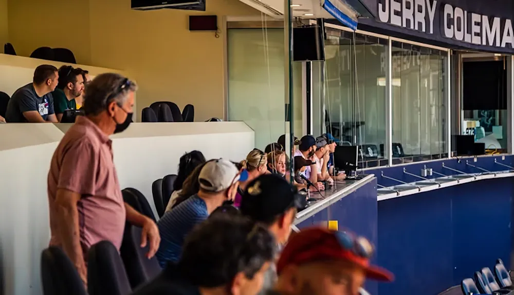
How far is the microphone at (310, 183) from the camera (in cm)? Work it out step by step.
Edge pixels: (299, 175), (324, 196)
Real size across the view ≈ 23.0 cm
Size in the image = √((324 - 299)² + (196 - 175)²) = 33 px
Focal length ≈ 1330 px
Depth = focal length · real size / size in the image = 1330 · 23.0 / 33 = 927.0 cm
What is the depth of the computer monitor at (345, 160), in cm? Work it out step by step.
Edge pixels: (348, 145), (348, 175)
Real size across the view ≈ 27.9 cm
Size in the image = 175 - 145 = 30 px
Depth = focal length · real size / size in the image = 1330 · 27.9 / 30 = 1236.9 cm
